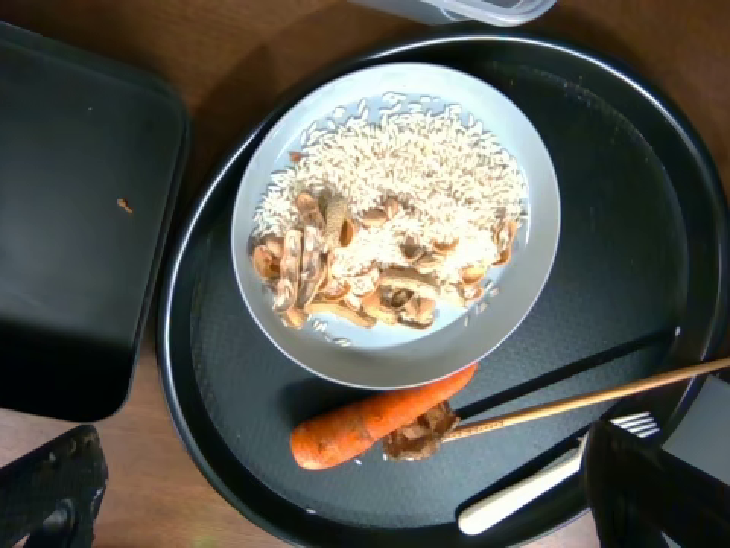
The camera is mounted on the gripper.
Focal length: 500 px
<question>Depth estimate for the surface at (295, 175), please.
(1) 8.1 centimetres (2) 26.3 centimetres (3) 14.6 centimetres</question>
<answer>(2) 26.3 centimetres</answer>
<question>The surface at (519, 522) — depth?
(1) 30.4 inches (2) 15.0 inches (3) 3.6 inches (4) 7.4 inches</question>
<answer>(2) 15.0 inches</answer>
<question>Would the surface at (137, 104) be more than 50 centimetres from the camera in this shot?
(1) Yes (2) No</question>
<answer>(2) No</answer>
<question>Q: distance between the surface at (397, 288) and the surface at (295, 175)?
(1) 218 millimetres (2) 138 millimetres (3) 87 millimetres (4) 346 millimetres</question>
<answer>(3) 87 millimetres</answer>
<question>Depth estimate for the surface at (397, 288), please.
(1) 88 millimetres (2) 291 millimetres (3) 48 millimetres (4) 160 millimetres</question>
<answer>(2) 291 millimetres</answer>
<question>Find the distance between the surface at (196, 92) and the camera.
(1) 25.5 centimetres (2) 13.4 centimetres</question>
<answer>(1) 25.5 centimetres</answer>
